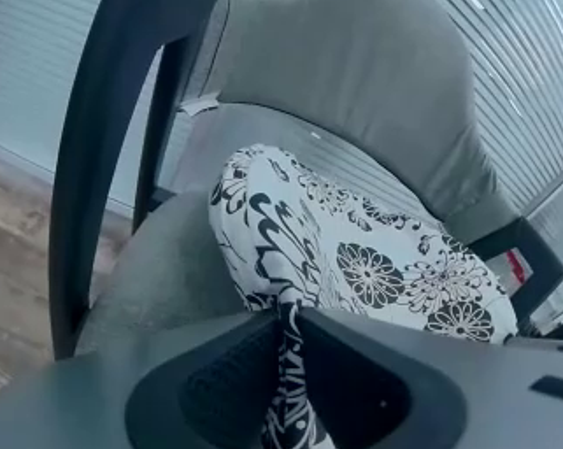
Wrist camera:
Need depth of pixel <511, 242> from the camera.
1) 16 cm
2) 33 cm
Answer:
2
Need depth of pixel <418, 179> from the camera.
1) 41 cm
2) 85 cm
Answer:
1
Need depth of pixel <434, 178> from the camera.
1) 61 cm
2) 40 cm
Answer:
2
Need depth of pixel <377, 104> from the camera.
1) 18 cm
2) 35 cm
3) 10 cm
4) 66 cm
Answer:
2
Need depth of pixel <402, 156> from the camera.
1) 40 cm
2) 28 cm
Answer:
1
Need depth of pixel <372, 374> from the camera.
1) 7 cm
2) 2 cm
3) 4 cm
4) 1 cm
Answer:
1
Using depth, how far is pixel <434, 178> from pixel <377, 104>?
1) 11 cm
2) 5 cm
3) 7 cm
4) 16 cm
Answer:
4
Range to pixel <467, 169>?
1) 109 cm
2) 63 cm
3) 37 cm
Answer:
3
